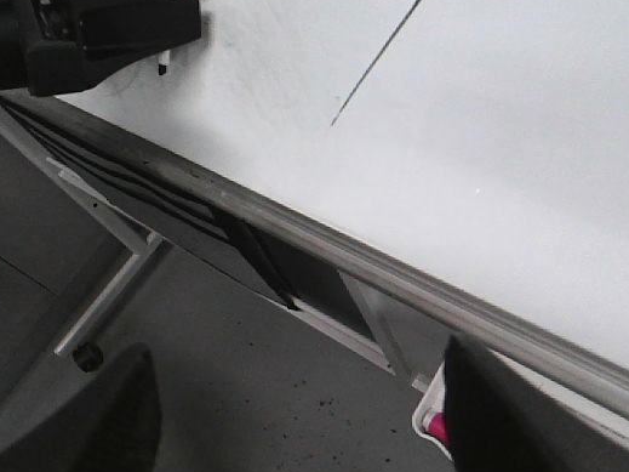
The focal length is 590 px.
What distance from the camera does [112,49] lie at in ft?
0.944

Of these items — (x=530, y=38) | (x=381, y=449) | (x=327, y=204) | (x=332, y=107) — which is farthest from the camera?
(x=381, y=449)

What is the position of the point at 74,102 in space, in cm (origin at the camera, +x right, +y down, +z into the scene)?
(-17.8, -9.9, 43.6)

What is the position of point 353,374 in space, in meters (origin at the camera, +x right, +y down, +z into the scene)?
(0.076, 0.272, 1.181)

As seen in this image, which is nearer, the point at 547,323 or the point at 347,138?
the point at 547,323

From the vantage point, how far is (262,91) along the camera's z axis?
0.317m

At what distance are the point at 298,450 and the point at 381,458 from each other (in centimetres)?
15.9

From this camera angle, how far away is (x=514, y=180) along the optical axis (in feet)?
0.809

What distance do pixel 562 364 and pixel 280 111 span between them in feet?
0.594

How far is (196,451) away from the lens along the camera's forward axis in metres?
1.199

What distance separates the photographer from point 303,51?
292 mm

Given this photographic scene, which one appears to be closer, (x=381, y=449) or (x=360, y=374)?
(x=381, y=449)

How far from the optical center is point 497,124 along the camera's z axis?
0.799 feet

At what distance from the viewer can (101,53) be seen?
28.4 cm

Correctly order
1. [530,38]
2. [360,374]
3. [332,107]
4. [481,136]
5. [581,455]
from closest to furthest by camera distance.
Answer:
1. [581,455]
2. [530,38]
3. [481,136]
4. [332,107]
5. [360,374]

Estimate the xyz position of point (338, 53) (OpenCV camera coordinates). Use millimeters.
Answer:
(11, -86, 280)

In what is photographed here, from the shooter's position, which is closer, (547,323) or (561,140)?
(561,140)

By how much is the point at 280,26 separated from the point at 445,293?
154 millimetres

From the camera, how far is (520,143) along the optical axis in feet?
0.788

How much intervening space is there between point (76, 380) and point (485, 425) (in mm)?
1425

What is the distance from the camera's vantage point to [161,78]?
365 millimetres

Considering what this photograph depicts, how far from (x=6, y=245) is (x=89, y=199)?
0.187 m

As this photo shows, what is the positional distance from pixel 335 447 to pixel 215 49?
938 millimetres
